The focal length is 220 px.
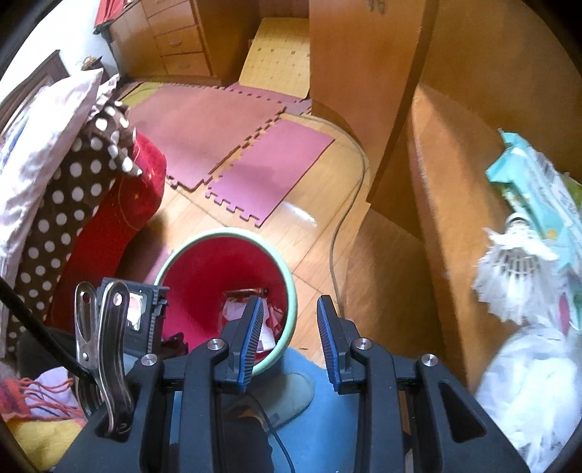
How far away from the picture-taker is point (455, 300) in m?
0.107

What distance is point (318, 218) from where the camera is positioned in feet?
2.173

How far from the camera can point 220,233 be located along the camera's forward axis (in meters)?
0.368

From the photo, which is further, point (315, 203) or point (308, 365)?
point (315, 203)

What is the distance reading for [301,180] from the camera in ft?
2.355

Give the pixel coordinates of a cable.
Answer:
[334,237]

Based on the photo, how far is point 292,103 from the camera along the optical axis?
89.0 centimetres

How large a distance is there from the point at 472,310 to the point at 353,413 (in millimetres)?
516

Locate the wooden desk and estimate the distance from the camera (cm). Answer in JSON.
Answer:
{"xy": [447, 204], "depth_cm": 13.3}

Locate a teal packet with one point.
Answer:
[538,197]

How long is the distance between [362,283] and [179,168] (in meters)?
0.757

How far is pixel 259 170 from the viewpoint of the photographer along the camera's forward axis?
2.416ft

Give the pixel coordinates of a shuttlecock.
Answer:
(517, 269)

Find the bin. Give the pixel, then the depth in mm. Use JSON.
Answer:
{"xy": [218, 233], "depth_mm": 368}

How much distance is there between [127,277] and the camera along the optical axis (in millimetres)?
610

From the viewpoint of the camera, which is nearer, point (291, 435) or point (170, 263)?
point (170, 263)

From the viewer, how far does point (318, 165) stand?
74.1 centimetres

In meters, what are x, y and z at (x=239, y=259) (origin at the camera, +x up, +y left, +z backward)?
(-0.032, 0.104, -0.453)

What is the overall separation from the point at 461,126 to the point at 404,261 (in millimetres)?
354

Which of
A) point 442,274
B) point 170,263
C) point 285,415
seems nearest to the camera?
point 442,274

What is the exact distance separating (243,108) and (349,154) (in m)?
0.545

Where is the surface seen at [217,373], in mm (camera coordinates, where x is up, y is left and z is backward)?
(-46, 26, -67)
